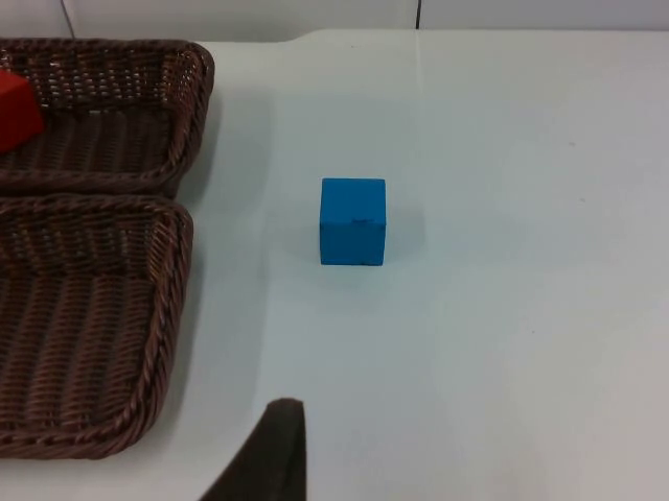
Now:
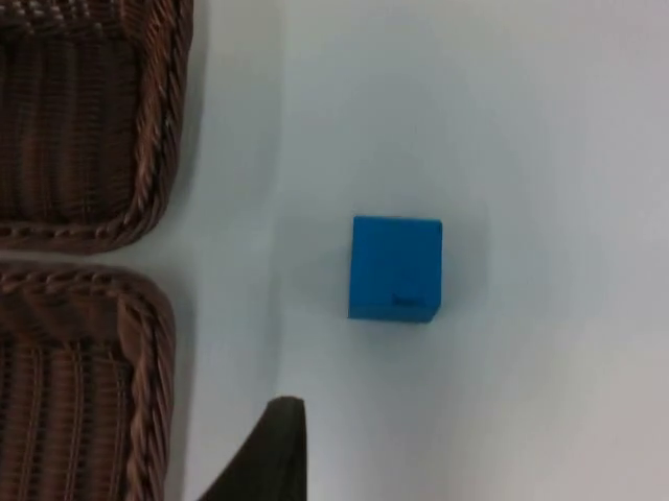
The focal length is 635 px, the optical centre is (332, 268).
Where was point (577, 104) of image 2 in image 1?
[477, 146]
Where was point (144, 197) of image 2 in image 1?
[176, 158]
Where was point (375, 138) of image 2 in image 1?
[337, 165]
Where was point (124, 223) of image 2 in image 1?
[161, 171]
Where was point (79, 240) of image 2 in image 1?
[129, 179]
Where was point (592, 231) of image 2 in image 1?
[496, 211]
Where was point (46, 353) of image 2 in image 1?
[88, 279]
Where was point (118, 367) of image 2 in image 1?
[145, 285]
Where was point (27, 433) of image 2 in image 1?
[65, 330]
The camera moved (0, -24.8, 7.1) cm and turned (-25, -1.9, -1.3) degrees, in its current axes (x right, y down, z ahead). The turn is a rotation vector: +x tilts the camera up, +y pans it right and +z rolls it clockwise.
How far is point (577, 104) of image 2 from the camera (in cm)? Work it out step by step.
Match in image 1: (477, 146)
Lens distortion: small
Without the rotation = (477, 146) rotated by (25, 1.9, 1.3) degrees = (540, -189)
Disparity in y = -189 - 104 = -293 px
Pixels from centre = -189 - 268 = -457 px
Depth = (focal length · move down - pixels from centre · move ahead) / disparity = (635 · (-24.8) - (-457) · 7.1) / (-293) = (-15748 - (-3244.7)) / (-293) = -12503.3 / (-293) = 42.7 cm
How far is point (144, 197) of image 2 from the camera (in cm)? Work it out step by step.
Match in image 1: (176, 158)
Lens distortion: small
Without the rotation = (176, 158) rotated by (25, 1.9, 1.3) degrees = (176, -176)
Disparity in y = -176 - 197 = -373 px
Pixels from centre = -176 - 268 = -444 px
Depth = (focal length · move down - pixels from centre · move ahead) / disparity = (635 · (-24.8) - (-444) · 7.1) / (-373) = (-15748 - (-3152.4)) / (-373) = -12595.6 / (-373) = 33.8 cm
